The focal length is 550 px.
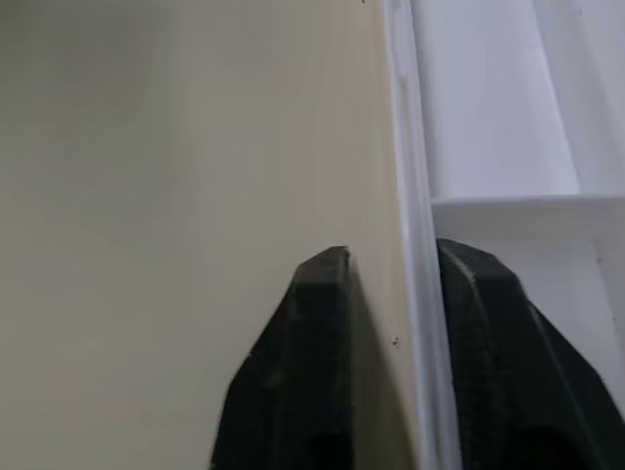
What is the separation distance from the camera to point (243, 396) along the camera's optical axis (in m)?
0.068

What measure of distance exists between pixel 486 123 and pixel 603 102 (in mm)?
25

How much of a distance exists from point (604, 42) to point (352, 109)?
0.059 meters

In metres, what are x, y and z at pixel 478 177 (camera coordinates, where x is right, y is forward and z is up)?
(0.033, 0.108, 0.012)

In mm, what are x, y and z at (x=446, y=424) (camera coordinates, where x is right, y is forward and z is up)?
(19, 76, -26)

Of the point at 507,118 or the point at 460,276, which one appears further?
the point at 507,118

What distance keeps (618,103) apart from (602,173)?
0.058 feet

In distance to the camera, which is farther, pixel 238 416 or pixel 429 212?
pixel 429 212

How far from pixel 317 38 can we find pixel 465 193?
49 millimetres

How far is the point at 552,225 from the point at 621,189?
0.015 meters

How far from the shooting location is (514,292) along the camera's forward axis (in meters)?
0.073

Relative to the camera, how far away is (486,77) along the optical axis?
11.8 centimetres

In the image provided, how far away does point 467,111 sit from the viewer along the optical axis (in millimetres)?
114

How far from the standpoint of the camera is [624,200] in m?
0.101

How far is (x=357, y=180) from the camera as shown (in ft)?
0.354

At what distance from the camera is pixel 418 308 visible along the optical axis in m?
0.083

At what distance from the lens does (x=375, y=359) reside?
0.093 m

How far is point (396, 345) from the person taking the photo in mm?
92

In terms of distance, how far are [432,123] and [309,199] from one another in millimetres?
32

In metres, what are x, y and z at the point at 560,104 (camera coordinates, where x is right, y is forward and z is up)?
(0.053, 0.112, 0.028)
